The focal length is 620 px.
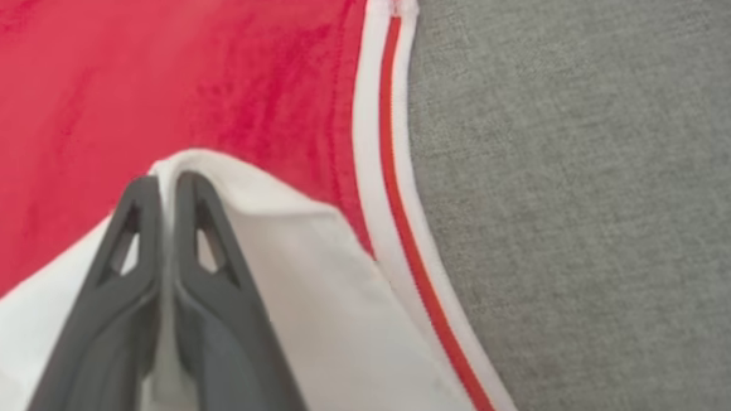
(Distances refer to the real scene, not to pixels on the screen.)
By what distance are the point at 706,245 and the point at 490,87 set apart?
64 millimetres

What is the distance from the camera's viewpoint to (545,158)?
0.18 m

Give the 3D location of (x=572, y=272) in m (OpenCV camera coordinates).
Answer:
(0.047, 0.016, 0.166)

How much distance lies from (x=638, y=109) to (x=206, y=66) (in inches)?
4.72

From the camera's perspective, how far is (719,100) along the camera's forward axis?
0.18 metres

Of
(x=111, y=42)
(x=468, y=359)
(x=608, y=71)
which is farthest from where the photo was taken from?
(x=111, y=42)

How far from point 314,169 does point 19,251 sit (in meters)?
0.10

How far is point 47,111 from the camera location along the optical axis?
0.21 m

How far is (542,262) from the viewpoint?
167mm

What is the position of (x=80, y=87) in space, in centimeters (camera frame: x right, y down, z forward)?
(-10.5, -4.4, 21.2)

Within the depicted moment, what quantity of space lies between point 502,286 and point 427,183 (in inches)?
1.32

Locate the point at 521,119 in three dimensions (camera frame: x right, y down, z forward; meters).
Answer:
(0.041, -0.024, 0.185)

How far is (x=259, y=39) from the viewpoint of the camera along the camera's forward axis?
0.639 feet

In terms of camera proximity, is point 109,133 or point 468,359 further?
point 109,133

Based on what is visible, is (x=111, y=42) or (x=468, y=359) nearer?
(x=468, y=359)

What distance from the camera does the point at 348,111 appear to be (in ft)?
0.62

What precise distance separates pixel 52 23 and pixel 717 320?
239mm

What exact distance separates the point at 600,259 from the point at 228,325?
0.379ft

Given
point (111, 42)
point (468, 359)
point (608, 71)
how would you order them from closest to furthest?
point (468, 359), point (608, 71), point (111, 42)

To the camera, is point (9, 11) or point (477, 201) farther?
point (9, 11)

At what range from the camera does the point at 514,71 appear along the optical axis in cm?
19.2

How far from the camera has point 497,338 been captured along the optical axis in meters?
0.16

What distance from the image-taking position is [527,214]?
0.567ft
